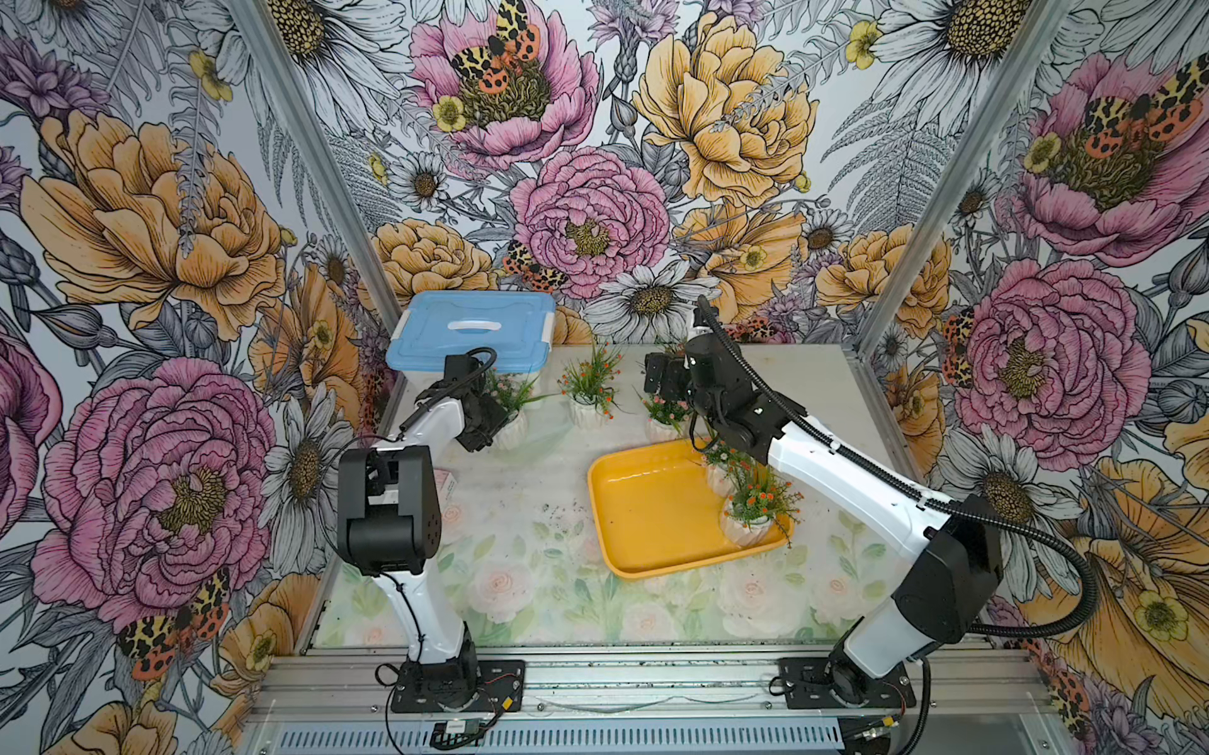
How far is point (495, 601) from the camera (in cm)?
84.4
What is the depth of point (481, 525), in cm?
93.4
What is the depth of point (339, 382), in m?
0.976
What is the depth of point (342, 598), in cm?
84.5
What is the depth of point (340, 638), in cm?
80.5
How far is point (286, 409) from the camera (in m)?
0.818
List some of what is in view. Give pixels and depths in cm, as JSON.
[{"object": "yellow plastic tray", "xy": [655, 511], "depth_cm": 94.7}]
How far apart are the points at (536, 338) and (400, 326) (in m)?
0.302
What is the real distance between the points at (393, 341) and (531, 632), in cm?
63.8
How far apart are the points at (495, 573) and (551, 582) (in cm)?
10.5
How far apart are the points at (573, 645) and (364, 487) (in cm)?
49.1
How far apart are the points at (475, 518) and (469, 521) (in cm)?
1.3
